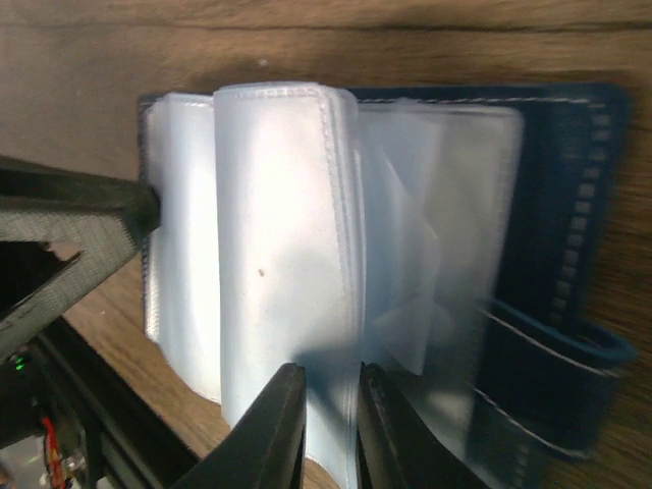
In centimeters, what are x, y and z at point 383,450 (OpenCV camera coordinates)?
(1.0, 3.3, 6.3)

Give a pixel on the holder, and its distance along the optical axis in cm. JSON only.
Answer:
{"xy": [571, 204], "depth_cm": 7.0}

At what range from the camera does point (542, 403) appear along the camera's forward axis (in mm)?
78

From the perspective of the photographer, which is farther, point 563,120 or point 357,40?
point 357,40

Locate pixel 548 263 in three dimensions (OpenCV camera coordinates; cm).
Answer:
(4.2, 0.4, 7.4)

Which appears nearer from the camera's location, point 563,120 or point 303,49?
point 563,120

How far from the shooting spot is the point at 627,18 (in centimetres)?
6.3

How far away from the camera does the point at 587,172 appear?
6.8cm

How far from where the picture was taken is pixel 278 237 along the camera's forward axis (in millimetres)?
93

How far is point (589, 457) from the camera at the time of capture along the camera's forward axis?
3.03 inches

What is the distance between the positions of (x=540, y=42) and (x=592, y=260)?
0.040m

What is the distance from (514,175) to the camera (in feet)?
0.242

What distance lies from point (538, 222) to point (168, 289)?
128mm

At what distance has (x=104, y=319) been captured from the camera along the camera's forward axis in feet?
0.751

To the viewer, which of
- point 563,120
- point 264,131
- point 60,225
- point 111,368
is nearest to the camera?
point 563,120

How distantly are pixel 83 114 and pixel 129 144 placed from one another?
50 millimetres

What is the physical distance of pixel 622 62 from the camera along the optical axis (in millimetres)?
64

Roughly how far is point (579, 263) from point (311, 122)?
0.191ft
